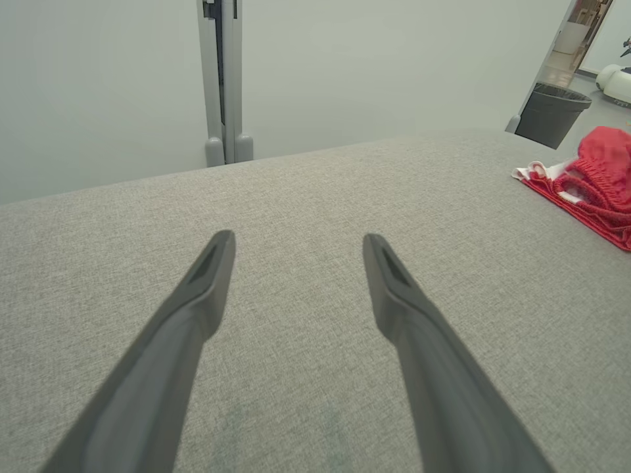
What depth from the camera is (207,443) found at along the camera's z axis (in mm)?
143

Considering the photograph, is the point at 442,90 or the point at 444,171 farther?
the point at 442,90

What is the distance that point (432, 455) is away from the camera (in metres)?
0.059

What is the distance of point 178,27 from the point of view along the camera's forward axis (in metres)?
0.523

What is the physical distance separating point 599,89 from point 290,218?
379.9cm

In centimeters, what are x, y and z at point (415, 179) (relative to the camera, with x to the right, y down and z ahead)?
(11.2, -6.4, 36.6)

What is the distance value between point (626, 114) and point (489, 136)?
9.234 feet

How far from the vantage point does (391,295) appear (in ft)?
0.267

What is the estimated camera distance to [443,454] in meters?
0.056

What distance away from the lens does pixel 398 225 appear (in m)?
0.290

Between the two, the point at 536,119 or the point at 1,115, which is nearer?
the point at 1,115

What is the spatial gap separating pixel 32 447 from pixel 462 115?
3.795 feet

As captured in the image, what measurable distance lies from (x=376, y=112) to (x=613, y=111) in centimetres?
267.3

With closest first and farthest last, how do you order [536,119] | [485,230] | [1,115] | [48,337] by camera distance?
[48,337], [485,230], [1,115], [536,119]

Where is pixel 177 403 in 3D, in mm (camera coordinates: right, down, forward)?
(-29, 35, 65)

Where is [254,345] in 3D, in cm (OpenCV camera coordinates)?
(-3.5, 6.2, 18.2)

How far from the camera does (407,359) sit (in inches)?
2.92

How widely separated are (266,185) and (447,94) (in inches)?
32.58

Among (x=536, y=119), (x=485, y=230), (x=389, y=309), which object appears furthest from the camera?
(x=536, y=119)

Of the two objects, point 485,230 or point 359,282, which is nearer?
point 359,282

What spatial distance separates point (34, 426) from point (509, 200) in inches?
16.78

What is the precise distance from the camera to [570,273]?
0.278m

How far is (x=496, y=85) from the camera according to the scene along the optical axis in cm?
99.1
